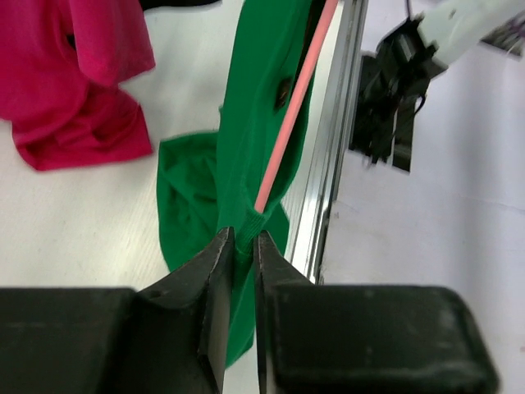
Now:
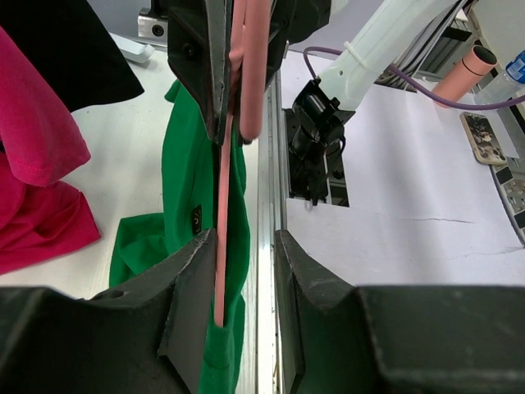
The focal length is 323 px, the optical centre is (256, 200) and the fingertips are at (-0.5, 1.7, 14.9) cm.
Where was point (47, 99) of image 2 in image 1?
out of view
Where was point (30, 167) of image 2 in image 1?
[97, 63]
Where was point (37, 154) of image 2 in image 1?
[105, 50]
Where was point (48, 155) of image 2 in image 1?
[116, 53]
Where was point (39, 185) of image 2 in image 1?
[104, 84]
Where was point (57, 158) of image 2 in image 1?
[125, 58]
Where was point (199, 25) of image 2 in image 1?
out of view
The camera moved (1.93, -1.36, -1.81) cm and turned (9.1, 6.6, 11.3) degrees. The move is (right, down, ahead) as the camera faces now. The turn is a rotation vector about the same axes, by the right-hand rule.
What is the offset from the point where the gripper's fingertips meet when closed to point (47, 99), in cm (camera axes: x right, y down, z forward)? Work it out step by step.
In image 1: out of view, so can't triangulate
Depth by eye ≈ 28.6 cm
Right of the camera ≈ -18.8 cm
Down from the camera ≈ -9.0 cm
Offset = (right, down, depth) - fingertips = (-18.8, -9.0, 28.6) - (-0.5, 1.7, 14.9) = (-18.3, -10.7, 13.7) cm
Between the fingers? no
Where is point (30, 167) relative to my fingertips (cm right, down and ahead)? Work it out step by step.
In image 1: (97, 63)
Lens distortion: small, but the point shifts too little to triangulate reliably
Depth by eye ≈ 29.7 cm
Right of the camera ≈ -21.0 cm
Down from the camera ≈ -3.0 cm
Offset = (right, down, depth) - fingertips = (-21.0, -3.0, 29.7) - (-0.5, 1.7, 14.9) = (-20.5, -4.7, 14.8) cm
Between the fingers? no
